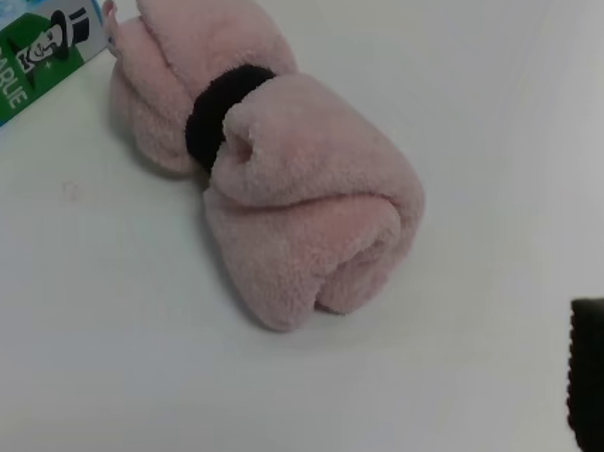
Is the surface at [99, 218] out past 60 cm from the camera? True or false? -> False.
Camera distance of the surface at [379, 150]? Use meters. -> 0.368 m.
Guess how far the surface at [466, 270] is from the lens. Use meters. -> 0.415 m.
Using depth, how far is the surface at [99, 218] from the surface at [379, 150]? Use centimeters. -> 15.4 cm.
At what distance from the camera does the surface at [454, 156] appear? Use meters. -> 0.457 m.
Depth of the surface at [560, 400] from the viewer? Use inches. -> 14.8 in.
